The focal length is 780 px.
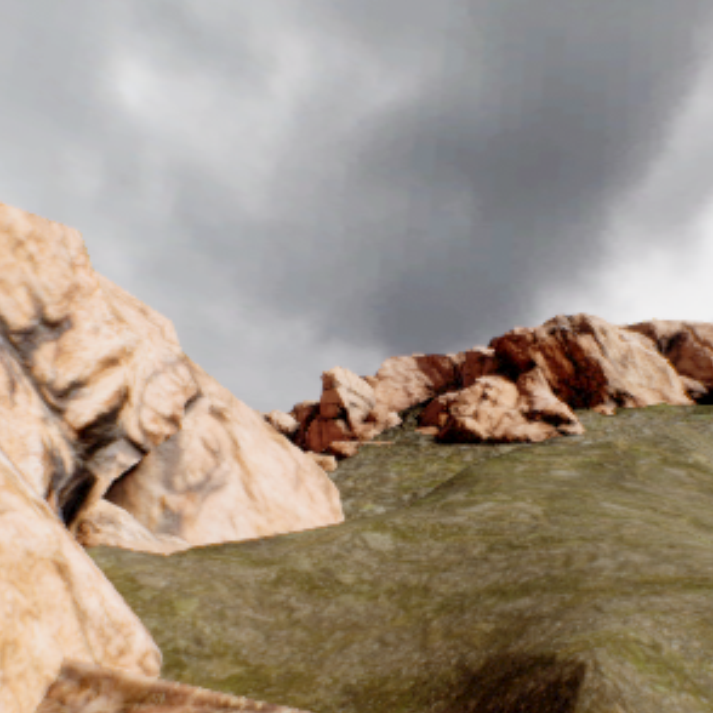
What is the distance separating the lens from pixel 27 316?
52.1 ft

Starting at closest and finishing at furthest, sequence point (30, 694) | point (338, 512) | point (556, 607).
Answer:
1. point (30, 694)
2. point (556, 607)
3. point (338, 512)

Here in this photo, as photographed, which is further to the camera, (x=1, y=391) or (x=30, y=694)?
(x=1, y=391)

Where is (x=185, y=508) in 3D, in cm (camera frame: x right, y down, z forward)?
(-426, 398, 2009)

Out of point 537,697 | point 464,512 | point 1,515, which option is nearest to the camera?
point 537,697

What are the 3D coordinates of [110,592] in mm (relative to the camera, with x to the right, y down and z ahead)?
(-3407, 3387, 11069)

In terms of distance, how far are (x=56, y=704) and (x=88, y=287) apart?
10.6 m

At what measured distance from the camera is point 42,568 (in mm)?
9407

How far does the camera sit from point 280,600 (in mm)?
13893

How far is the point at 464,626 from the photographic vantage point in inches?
447

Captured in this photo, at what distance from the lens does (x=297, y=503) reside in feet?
81.2

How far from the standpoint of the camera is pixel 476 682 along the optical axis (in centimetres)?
908

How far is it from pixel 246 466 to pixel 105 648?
1295cm

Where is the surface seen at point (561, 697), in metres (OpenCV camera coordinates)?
(2.04, 3.41, 7.21)

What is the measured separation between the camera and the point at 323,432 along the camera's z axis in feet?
247

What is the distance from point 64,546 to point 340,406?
65596 millimetres

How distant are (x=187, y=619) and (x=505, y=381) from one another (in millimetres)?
62245

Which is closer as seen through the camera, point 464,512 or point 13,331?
point 13,331

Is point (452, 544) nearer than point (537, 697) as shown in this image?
No

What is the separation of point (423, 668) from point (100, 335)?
10.1m

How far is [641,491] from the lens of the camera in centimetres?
2418

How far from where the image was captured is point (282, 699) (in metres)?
10.4

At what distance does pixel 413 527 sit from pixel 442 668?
8.08 m
